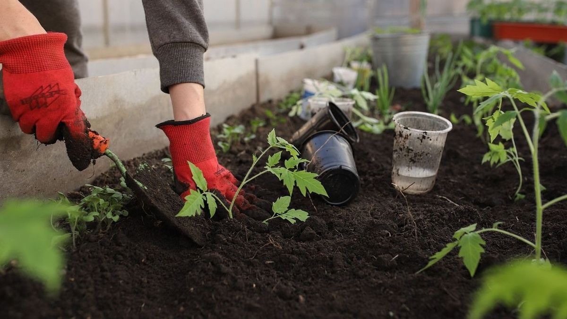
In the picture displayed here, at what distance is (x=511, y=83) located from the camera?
252 centimetres

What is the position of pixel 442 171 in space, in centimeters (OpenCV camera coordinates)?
(78, 6, 219)

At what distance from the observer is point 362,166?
2.14 meters

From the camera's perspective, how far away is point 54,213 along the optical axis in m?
1.30

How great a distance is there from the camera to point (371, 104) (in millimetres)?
3365

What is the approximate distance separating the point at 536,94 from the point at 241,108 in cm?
205

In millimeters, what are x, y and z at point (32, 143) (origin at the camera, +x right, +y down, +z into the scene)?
(-874, -56, 1545)

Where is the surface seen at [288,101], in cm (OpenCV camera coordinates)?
(4, -42, 327)

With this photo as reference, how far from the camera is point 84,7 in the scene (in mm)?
3904

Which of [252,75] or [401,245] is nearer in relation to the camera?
[401,245]

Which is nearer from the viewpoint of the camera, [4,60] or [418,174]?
[4,60]

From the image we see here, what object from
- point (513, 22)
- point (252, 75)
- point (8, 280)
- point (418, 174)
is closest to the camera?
point (8, 280)

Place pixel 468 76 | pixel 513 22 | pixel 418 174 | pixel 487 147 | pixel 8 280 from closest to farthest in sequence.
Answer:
pixel 8 280 < pixel 418 174 < pixel 487 147 < pixel 468 76 < pixel 513 22

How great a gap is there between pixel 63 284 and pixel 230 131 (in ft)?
4.34

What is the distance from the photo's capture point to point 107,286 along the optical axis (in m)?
1.17

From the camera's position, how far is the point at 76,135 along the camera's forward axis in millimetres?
1392

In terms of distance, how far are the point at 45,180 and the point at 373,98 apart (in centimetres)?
179

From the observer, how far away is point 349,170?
68.2 inches

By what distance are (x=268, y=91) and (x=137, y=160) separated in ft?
4.83

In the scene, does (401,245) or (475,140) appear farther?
(475,140)

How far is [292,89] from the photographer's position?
367cm

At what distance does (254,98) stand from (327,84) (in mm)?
574

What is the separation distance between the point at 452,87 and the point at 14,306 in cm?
390
